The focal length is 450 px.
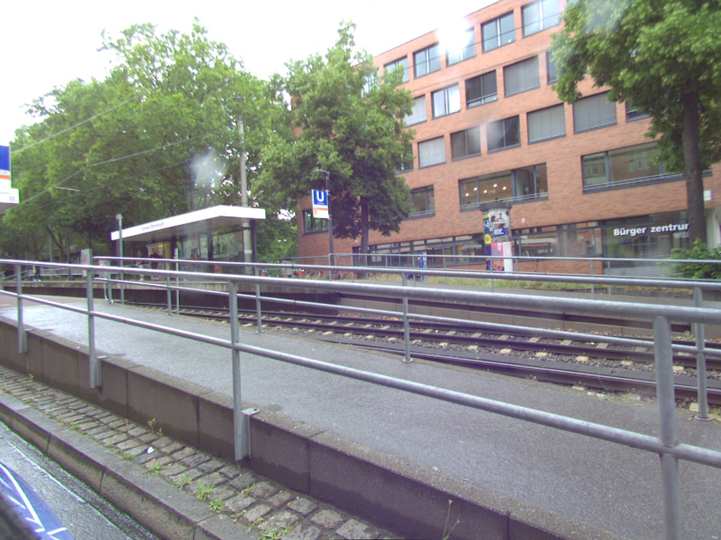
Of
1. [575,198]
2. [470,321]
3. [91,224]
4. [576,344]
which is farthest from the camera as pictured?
[91,224]

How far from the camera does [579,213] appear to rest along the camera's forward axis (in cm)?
2559

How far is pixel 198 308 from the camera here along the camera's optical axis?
825 inches

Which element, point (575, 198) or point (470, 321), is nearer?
point (470, 321)

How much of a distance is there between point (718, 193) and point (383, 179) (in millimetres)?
16515

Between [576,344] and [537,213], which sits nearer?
[576,344]

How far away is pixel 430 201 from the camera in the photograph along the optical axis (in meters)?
38.0

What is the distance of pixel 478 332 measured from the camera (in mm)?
10279

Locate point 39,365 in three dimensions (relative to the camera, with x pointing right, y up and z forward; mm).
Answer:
(-3906, -1137, 5636)

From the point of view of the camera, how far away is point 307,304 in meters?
16.1

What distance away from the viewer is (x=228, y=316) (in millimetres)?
16395

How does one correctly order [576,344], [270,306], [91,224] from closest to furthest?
[576,344]
[270,306]
[91,224]

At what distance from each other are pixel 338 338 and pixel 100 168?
23.4 m

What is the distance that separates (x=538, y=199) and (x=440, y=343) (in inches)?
837

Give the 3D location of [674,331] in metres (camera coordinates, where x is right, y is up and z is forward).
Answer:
(6.26, -1.19, 8.73)

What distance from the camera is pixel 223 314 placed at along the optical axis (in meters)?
16.9

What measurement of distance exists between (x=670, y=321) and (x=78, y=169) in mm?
33724

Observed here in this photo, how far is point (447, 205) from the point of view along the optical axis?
31.2 metres

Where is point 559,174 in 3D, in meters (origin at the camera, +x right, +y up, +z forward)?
(11.84, 5.50, 26.29)

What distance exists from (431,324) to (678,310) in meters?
5.54

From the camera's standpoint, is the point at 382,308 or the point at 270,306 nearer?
the point at 382,308

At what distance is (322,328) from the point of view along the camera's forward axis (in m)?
11.5

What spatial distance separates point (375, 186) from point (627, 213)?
45.8ft
